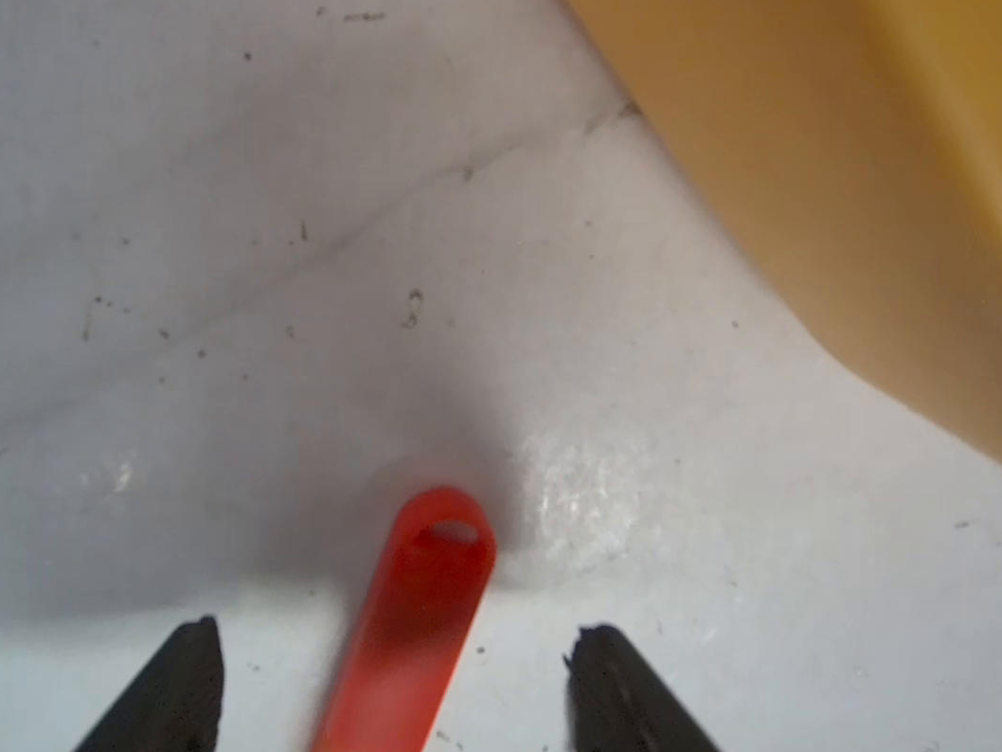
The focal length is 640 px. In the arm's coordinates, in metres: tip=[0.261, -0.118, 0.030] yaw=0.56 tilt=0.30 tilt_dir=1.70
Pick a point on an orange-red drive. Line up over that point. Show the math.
Orange-red drive: pixel (436, 562)
Spot straight below the gripper: (403, 623)
Gap right in the picture ≈ 0.005 m
Gap up in the picture ≈ 0.010 m
Picture right, in the arm's axes = (cos(yaw), sin(yaw)) = (cos(0.56), sin(0.56)) = (0.847, 0.531)
Picture up, in the arm's axes = (-sin(yaw), cos(yaw)) = (-0.531, 0.847)
Move = gap right × picture right + gap up × picture up = 0.005 × (0.847, 0.531) + 0.010 × (-0.531, 0.847) = (-0.001, 0.011) m
Target = tip + move = (0.261, -0.118) + (-0.001, 0.011) = (0.260, -0.107) m
Distance to move = √((-0.001)² + 0.011²) = 0.011 m
Lined up to begin with (within 0.02 m)? 0.011 < 0.02, so yes
